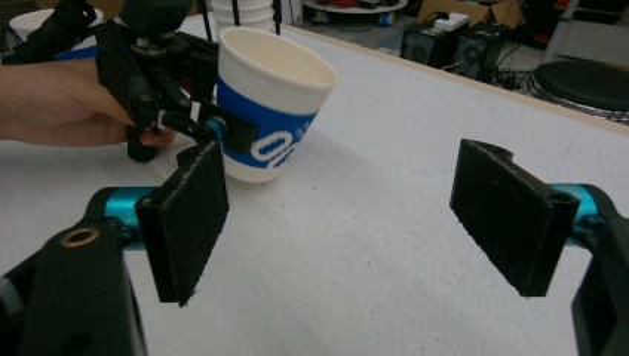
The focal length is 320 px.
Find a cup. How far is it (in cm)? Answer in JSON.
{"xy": [276, 83], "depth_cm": 19.3}
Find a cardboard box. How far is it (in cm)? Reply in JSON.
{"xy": [505, 15], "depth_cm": 215.9}
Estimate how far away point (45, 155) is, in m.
0.302
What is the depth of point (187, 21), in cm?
63.0
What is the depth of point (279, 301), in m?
0.192
